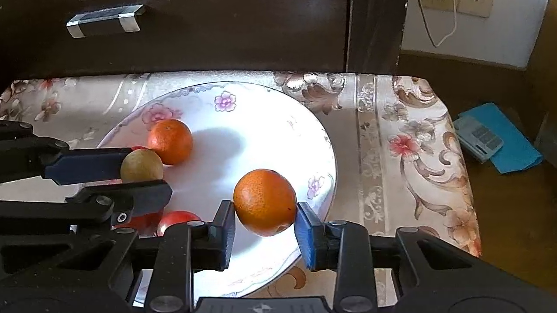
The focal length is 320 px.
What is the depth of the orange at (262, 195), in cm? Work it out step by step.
Real size ≈ 3.0 cm
Edges: (252, 170), (277, 233)
Size in pixels = √((277 − 252)² + (233 − 170)²) = 68 px
Depth = focal length × real size ÷ size in pixels = 320 × 3.0 ÷ 68 = 14.1 cm
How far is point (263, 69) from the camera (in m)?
0.298
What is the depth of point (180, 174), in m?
0.242
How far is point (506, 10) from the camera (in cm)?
52.8
